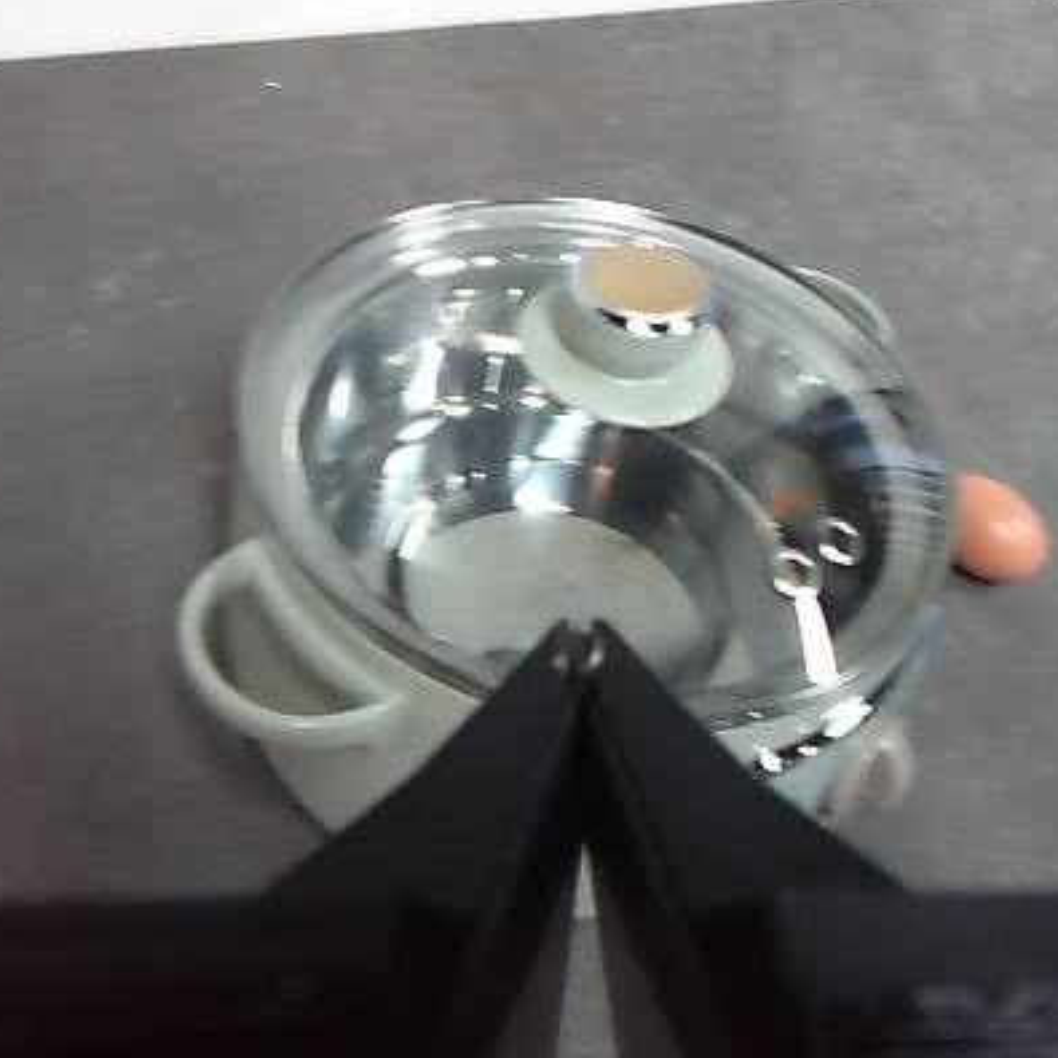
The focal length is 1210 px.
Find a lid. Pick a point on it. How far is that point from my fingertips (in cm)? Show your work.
Where the fingertips would meet: at (578, 662), depth: about 13.3 cm
Lid: at (563, 488), depth: about 52.7 cm
Forward = object depth - fingertip depth = 52.7 - 13.3 = 39.4 cm
Right of the fingertips: about -0.7 cm
Down from the fingertips: about 0.4 cm
Distance = sqrt(forward^2 + right^2 + down^2) = sqrt(39.4^2 + (-0.7)^2 + 0.4^2) = 39.4 cm
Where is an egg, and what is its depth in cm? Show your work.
Location: (997, 547)
Opposite edges: (1000, 582), (1004, 483)
Size in the image = sqrt((1004 - 1000)^2 + (582 - 483)^2) = 99 px
Physical size: about 4.6 cm
Depth = focal length * physical size / size in the image = 1210 * 4.6 / 99 = 56.2 cm
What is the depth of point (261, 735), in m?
0.319
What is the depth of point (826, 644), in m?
0.371
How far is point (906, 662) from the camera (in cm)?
36.8
